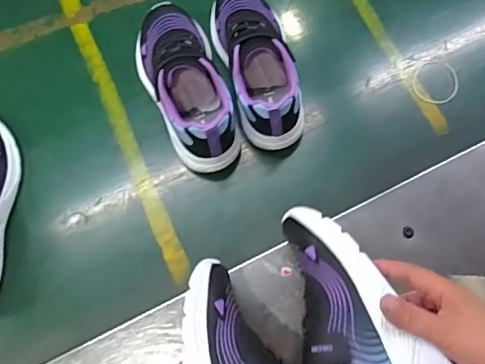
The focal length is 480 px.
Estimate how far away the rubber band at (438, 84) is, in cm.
62.4
